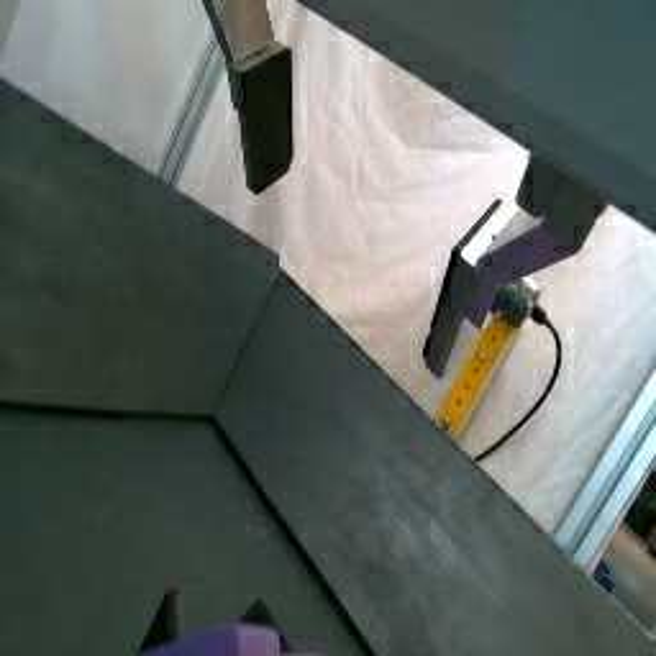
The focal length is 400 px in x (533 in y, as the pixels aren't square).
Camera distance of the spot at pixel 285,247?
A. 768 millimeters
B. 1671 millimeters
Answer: A. 768 millimeters
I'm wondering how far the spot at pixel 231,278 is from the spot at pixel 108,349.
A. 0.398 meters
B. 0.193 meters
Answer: B. 0.193 meters
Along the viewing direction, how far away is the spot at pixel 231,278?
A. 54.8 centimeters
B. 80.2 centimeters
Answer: A. 54.8 centimeters
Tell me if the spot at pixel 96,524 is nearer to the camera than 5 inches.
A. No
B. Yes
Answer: A. No
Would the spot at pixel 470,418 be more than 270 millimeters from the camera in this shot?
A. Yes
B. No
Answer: A. Yes
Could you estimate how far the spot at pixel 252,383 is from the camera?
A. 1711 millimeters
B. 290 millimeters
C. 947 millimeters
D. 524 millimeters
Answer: D. 524 millimeters
